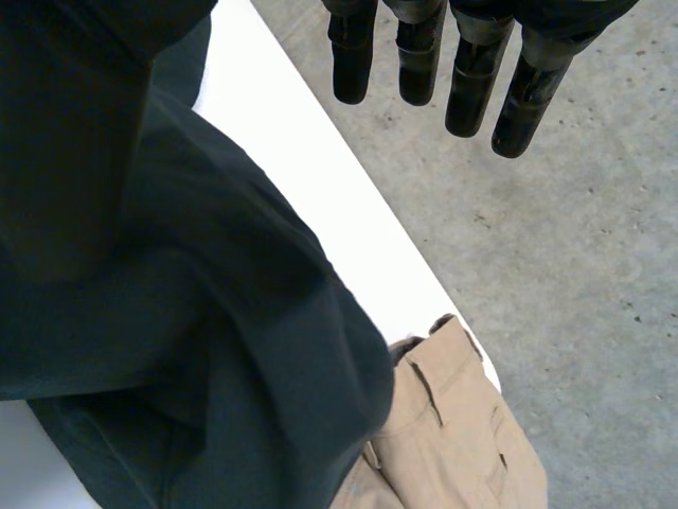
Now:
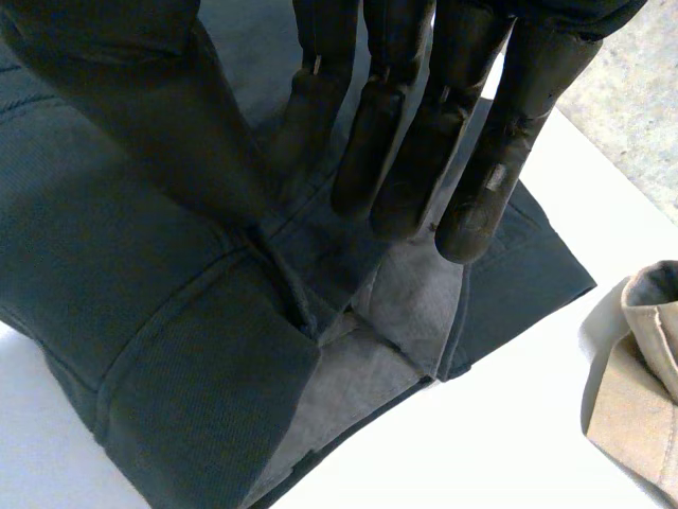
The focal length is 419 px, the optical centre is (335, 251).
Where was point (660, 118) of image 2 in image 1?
[451, 218]
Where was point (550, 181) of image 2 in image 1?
[346, 258]
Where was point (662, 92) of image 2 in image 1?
[453, 199]
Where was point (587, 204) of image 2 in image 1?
[376, 281]
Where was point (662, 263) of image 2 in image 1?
[413, 339]
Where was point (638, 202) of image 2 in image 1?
[429, 283]
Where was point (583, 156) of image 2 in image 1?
[390, 238]
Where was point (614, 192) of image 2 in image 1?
[409, 273]
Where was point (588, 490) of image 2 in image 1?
out of view
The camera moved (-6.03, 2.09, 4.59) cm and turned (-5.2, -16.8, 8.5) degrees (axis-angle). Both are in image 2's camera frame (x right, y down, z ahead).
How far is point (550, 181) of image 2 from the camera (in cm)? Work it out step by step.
Same point in image 1: (346, 258)
Lens distortion: small
With the camera's turn undone = (346, 258) rotated by (5.2, 16.8, -8.5) degrees = (471, 208)
Shift in x = 471 - 550 = -79 px
Pixels from centre = 471 - 335 = 136 px
Depth = (focal length * move right - pixels from centre * move ahead) / shift = (419 * (-6.03) - 136 * 4.59) / (-79) = (-2526.57 - 624.24) / (-79) = -3150.81 / (-79) = 39.9 cm
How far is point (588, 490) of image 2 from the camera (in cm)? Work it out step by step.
Same point in image 1: out of view, so can't triangulate
Depth ≈ 19.7 cm
